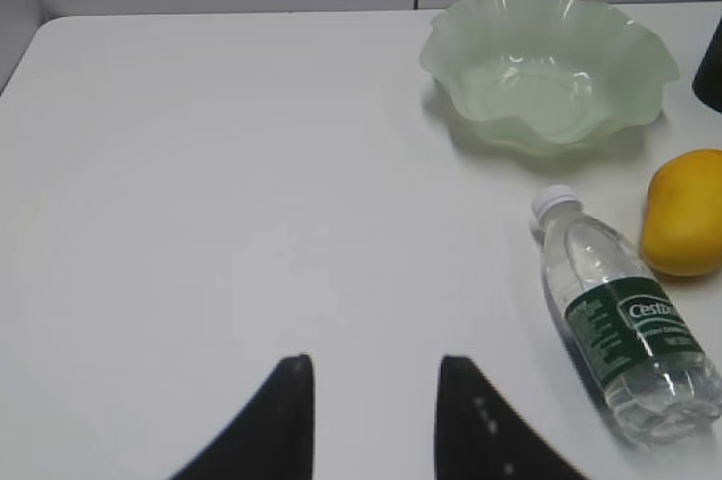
The mango's position minus the fingertip position, in camera axes x right, y down, z forward, units of inches: what is it?
[8.8, -2.2, 12.5]
Estimate the offset from the camera to the bottle in inches, expressed along x right, y down, z forward.
[6.2, 3.1, 13.6]
